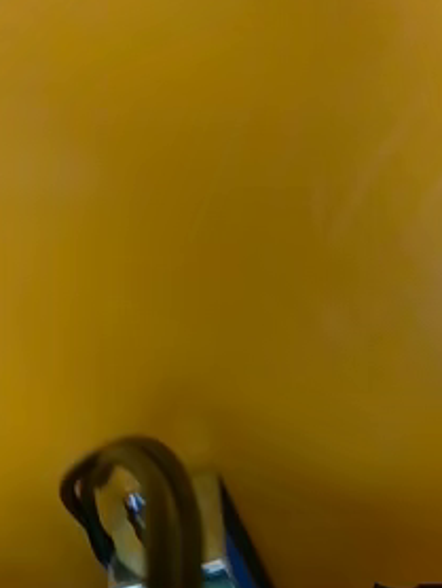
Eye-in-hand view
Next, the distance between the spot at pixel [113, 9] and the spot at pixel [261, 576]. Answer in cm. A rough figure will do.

Looks like 7 cm.

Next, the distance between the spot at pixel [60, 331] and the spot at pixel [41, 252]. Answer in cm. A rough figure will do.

Looks like 1 cm.

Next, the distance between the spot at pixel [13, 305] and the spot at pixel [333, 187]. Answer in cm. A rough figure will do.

Looks like 4 cm.

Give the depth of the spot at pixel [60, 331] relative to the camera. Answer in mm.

Depth: 93 mm.

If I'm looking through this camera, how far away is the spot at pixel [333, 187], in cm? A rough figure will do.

The spot at pixel [333, 187] sits about 9 cm away.

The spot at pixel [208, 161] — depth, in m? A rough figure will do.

0.09 m from the camera.

